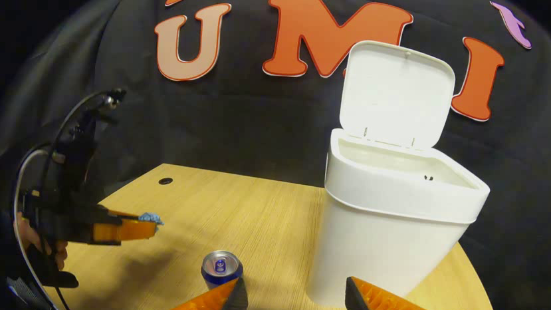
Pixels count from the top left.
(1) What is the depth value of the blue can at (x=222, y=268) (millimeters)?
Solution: 242 mm
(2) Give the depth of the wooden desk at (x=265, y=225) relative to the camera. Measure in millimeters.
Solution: 491 mm
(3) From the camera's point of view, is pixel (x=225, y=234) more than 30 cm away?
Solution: Yes
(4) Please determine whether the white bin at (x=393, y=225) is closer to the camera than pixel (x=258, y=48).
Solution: Yes
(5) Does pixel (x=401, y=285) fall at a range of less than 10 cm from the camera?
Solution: No
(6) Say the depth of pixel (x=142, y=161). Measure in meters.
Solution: 0.761 m
